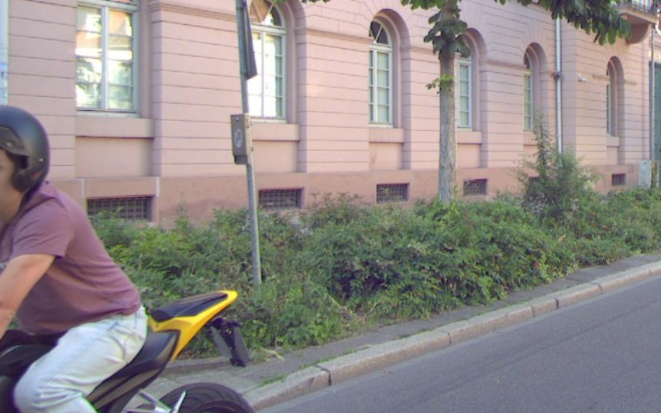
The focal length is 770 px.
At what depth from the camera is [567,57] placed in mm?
21101

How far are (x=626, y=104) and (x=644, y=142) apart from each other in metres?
1.77

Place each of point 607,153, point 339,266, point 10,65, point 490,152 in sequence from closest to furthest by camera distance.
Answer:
1. point 339,266
2. point 10,65
3. point 490,152
4. point 607,153

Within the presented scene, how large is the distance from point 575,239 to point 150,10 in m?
7.44

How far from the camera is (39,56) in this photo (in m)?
11.2

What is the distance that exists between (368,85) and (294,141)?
2123 mm

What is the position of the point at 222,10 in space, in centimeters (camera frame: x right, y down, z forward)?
(-179, -317, 1311)

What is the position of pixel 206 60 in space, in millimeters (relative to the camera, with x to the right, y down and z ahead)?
(-2014, -2343, 13032)

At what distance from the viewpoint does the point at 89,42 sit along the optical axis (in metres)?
12.2

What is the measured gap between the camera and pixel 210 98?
43.1ft

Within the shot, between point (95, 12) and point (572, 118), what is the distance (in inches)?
542

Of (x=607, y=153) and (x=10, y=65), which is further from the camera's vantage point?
(x=607, y=153)

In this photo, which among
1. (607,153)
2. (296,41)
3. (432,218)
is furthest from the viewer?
(607,153)

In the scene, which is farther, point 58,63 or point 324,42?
point 324,42

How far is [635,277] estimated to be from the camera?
9097 millimetres

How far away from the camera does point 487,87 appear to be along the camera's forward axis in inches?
743

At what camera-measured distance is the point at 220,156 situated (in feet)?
43.7

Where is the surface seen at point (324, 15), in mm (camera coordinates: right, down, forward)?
(-112, -3541, 14802)

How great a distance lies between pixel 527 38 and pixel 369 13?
6278 mm

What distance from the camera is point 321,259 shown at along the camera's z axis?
24.2ft

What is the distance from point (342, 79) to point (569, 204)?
16.9 ft

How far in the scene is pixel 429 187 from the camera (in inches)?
674

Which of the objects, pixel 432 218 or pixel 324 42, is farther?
pixel 324 42
